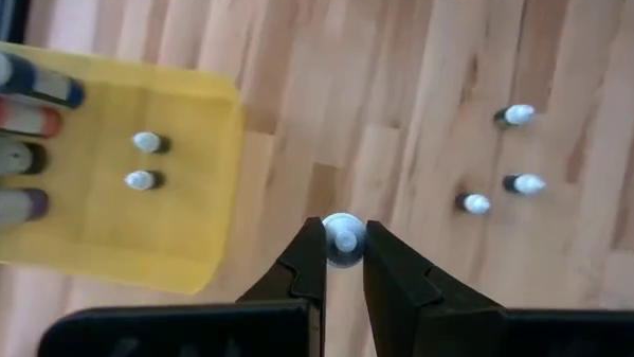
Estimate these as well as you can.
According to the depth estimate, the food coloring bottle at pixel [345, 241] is one hundred three millimetres from the camera.
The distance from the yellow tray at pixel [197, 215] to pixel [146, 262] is seventy-one millimetres.
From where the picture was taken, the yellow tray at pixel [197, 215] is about three hundred fifty millimetres away.
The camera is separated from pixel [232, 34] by three hundred fifty millimetres.
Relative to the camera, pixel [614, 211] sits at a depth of three hundred thirty-five millimetres.
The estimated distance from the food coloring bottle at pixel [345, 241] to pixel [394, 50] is two hundred ninety-one millimetres.
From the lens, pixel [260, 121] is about three hundred forty-nine millimetres away.
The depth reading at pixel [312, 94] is three hundred forty-seven millimetres.
